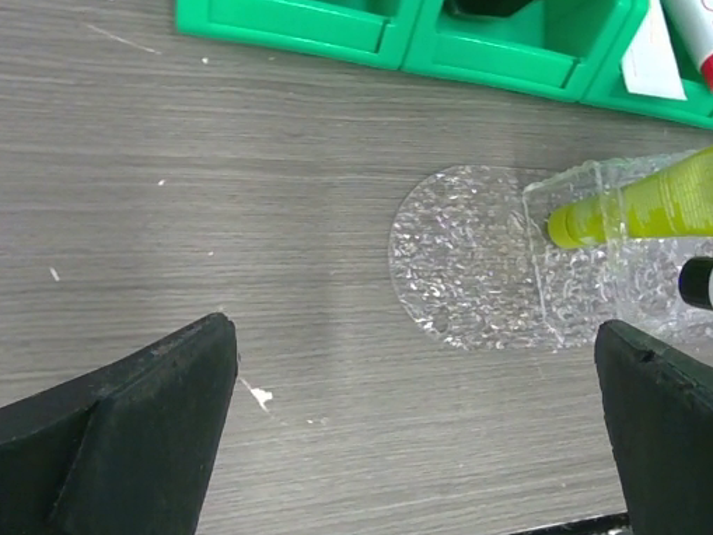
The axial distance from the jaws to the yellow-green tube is 12.4 cm.
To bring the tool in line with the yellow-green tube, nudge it right.
